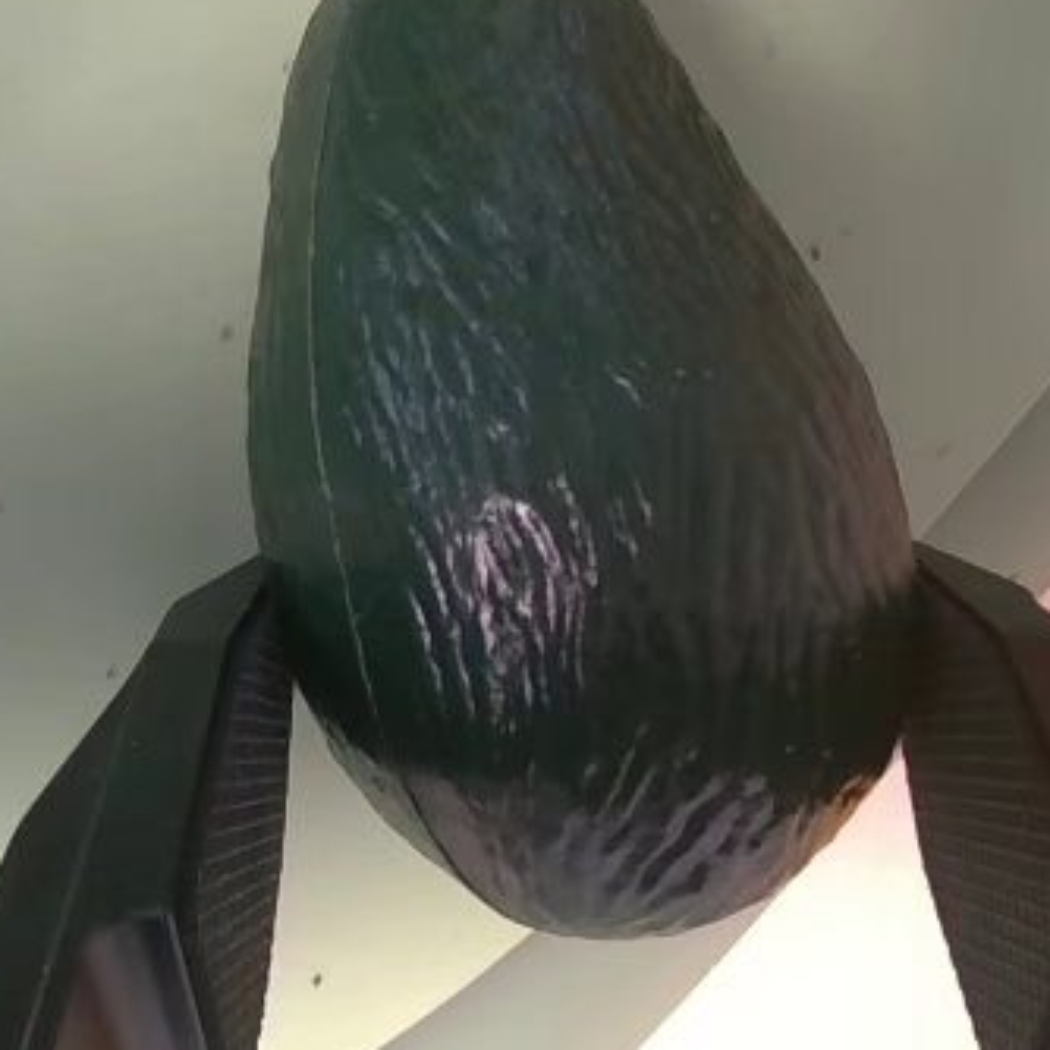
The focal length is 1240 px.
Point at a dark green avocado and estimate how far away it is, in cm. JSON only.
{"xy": [576, 488], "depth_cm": 9.4}
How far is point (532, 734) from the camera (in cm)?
9.7
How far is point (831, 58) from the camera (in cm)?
14.1
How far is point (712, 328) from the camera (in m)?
0.10
